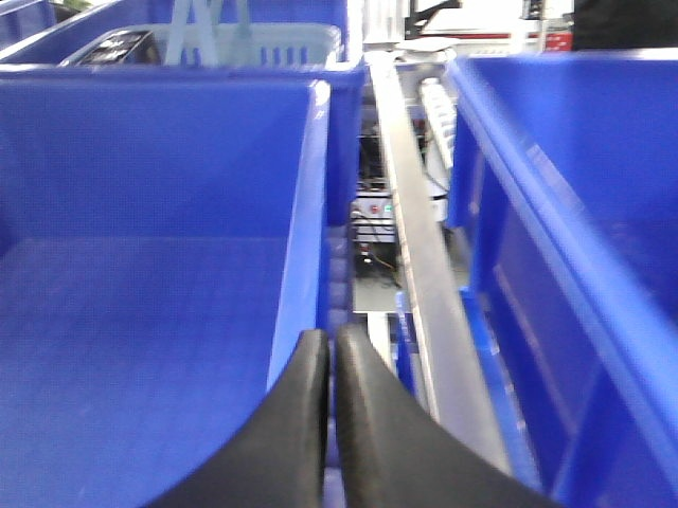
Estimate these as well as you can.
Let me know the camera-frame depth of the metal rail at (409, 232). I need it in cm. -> Maybe 49.0 centimeters.
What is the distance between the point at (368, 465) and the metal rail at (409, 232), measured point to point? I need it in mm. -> It comes to 428 millimeters.
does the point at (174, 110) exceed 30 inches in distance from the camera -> No
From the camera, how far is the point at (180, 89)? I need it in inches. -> That's 16.8 inches.
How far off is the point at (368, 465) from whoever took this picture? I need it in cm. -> I'd estimate 6.9 centimeters.
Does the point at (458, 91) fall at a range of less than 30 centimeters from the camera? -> No
